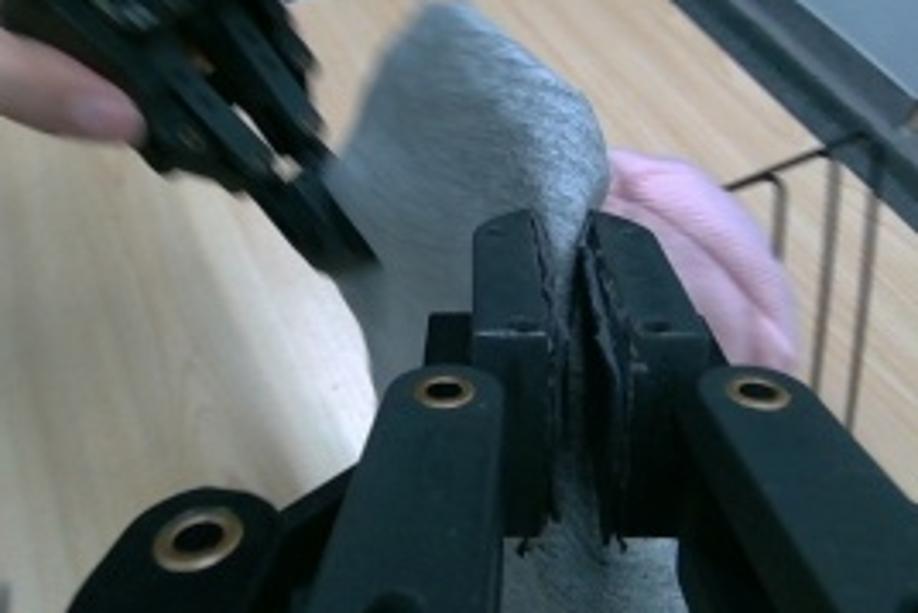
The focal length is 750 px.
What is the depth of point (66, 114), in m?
0.19
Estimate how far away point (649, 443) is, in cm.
7.7
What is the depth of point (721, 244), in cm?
24.1
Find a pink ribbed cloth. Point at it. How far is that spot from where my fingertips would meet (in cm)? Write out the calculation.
Where the fingertips would meet: at (554, 269), depth ≈ 11.2 cm
Pink ribbed cloth: at (666, 196), depth ≈ 23.8 cm
Ahead = object depth − fingertip depth = 23.8 − 11.2 = 12.6 cm
Right of the fingertips ≈ 4.6 cm
Down from the fingertips ≈ -1.6 cm
Total distance = √(ahead² + right² + down²) = √(12.6² + 4.6² + (-1.6)²) = 13.5 cm
